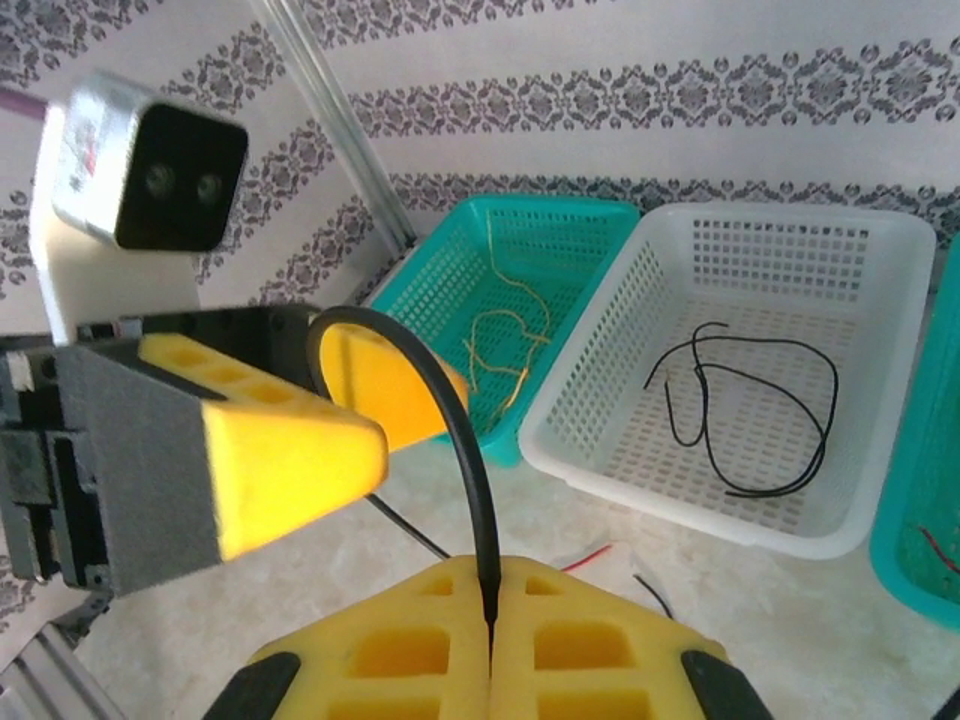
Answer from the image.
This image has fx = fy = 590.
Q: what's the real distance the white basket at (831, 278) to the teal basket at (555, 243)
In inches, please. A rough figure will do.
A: 12 inches.
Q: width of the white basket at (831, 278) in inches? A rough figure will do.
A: 11 inches.
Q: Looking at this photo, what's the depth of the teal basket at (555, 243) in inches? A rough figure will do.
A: 30 inches.
